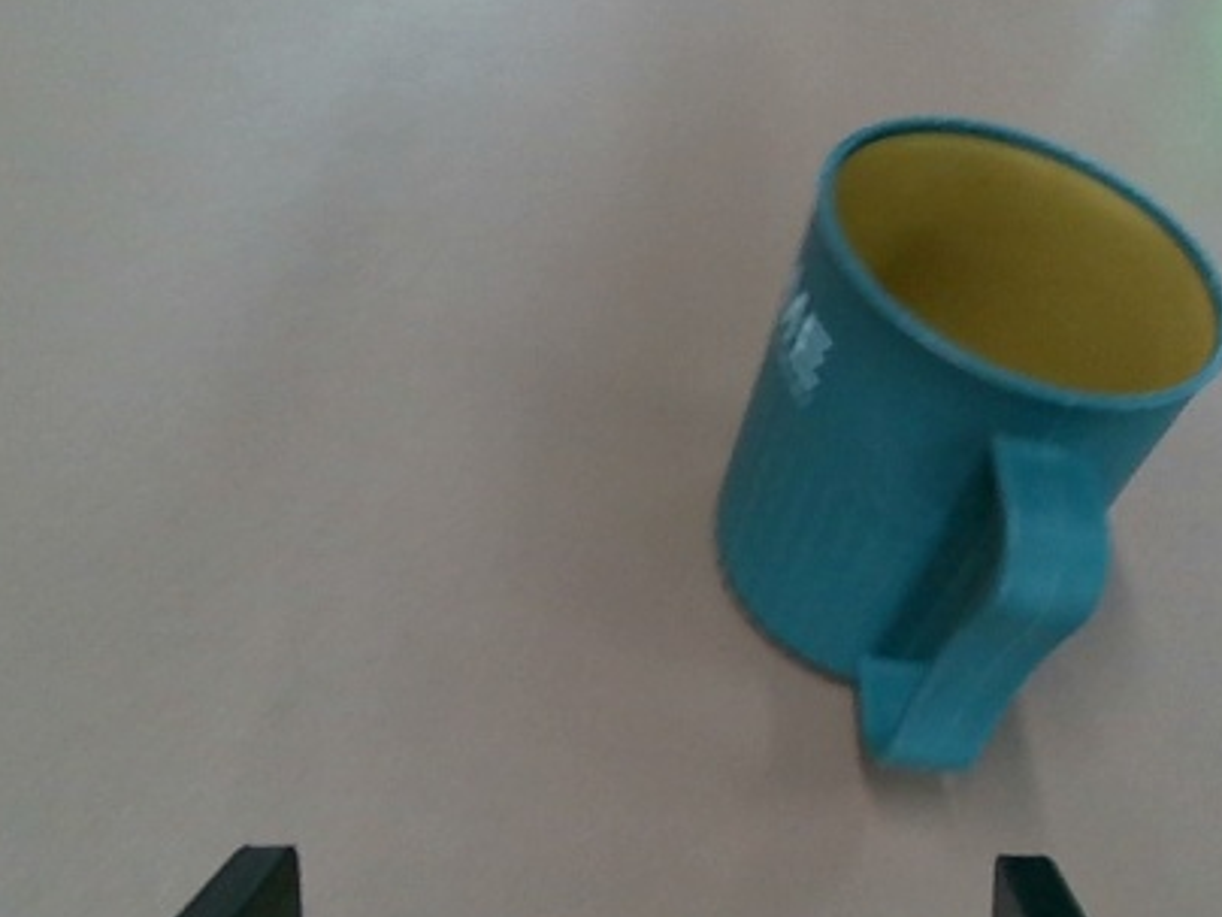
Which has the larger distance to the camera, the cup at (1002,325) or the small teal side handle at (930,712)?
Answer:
The cup.
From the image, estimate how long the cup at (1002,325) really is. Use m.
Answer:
Roughly 0.121 m.
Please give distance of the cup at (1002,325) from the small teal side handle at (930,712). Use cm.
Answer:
Roughly 9.3 cm.
